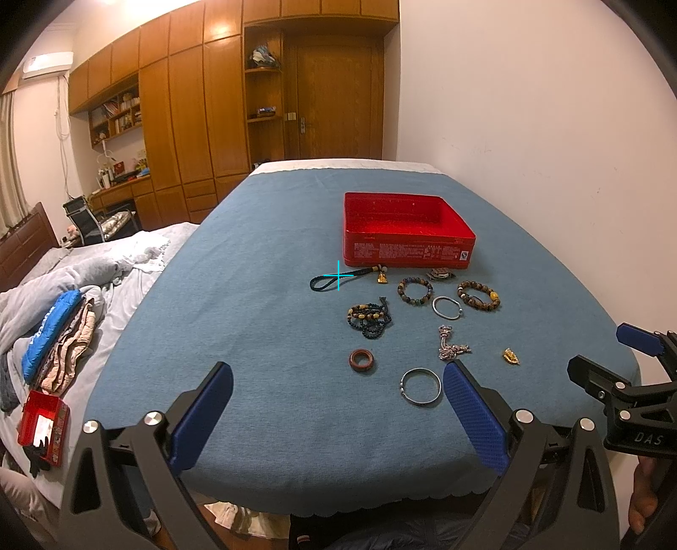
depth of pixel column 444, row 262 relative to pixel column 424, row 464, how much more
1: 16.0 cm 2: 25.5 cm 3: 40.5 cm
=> 2
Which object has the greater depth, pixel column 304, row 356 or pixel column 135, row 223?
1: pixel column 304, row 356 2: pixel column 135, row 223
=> 2
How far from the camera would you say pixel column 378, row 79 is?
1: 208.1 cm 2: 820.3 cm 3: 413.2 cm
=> 1
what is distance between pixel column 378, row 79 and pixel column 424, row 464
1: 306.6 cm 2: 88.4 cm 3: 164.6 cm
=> 1
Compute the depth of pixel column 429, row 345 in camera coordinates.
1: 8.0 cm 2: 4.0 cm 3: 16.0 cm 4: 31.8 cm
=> 4
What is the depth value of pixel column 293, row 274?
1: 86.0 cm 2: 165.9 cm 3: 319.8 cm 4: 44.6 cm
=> 4
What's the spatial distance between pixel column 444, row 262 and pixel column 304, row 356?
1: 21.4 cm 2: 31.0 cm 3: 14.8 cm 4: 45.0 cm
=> 2
